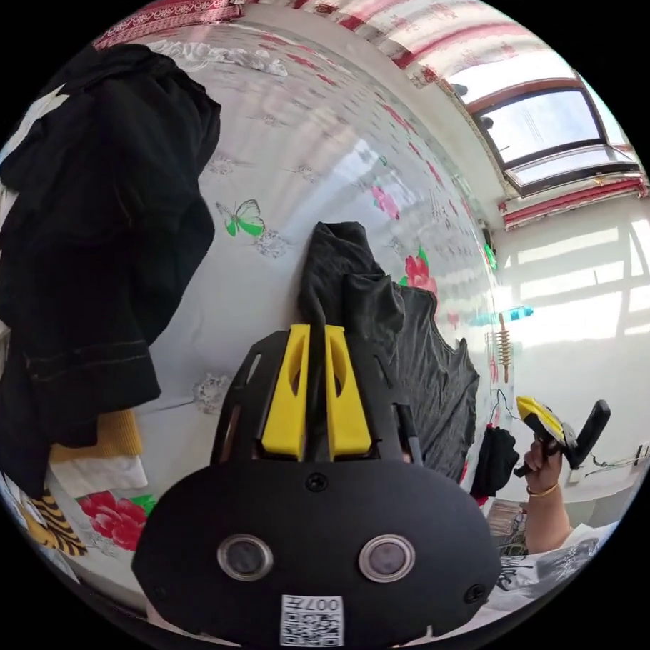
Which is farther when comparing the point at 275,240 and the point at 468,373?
the point at 468,373

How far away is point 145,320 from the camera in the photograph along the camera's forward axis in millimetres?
79

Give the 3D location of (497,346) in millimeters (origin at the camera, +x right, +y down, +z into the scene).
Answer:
(1023, 120, 924)

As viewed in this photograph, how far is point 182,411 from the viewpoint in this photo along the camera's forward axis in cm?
12.2

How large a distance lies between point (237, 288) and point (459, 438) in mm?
589

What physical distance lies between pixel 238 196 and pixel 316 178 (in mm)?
130

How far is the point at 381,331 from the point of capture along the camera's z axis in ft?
0.783

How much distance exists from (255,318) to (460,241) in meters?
0.863

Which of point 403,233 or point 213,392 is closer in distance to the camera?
point 213,392

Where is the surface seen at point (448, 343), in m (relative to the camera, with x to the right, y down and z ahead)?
(0.284, 0.042, 0.412)

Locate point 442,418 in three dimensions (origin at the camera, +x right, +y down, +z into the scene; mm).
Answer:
(246, 194, 349)

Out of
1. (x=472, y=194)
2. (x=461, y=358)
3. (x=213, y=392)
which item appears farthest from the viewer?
(x=472, y=194)

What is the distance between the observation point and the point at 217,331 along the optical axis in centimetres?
14.9

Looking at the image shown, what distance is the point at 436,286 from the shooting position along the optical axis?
41.4 cm

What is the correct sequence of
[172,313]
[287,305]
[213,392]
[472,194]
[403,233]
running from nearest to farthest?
1. [172,313]
2. [213,392]
3. [287,305]
4. [403,233]
5. [472,194]

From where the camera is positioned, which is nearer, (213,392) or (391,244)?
(213,392)

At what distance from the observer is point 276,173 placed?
0.683ft

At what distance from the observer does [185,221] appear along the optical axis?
0.078 meters

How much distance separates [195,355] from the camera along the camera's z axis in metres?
0.136

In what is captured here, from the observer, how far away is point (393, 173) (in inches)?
16.28

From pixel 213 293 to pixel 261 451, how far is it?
0.136 m

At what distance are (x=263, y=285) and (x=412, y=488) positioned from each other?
0.181 metres

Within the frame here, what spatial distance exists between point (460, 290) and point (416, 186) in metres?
0.350
